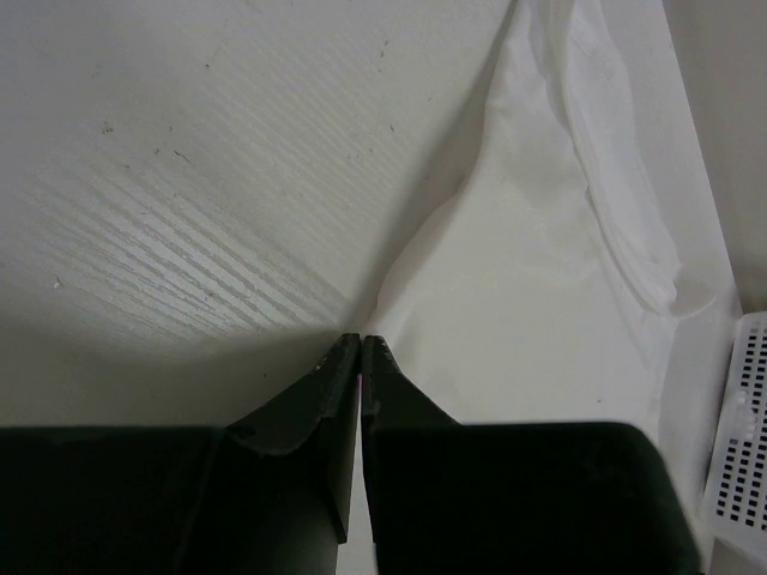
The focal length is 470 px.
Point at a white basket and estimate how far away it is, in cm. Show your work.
Position in the image: (743, 419)
Edges: (734, 338), (734, 549)
Apparent size = 549 - 338 = 211 px
Actual size ≈ 24.9 cm
Depth = focal length × actual size / apparent size = 470 × 24.9 / 211 = 55.5 cm
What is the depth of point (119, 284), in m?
0.106
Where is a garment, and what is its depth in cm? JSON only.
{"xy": [539, 276], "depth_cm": 23.6}
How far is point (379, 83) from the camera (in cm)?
15.4
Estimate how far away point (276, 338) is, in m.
0.135
